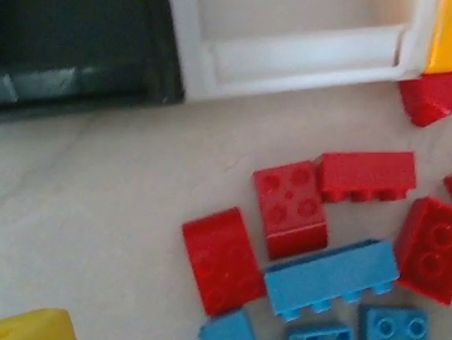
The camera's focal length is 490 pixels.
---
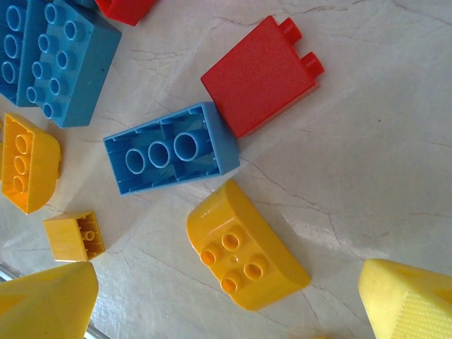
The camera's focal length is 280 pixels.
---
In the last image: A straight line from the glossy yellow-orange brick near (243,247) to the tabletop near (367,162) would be 6cm long.
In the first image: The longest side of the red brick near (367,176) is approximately 5cm.
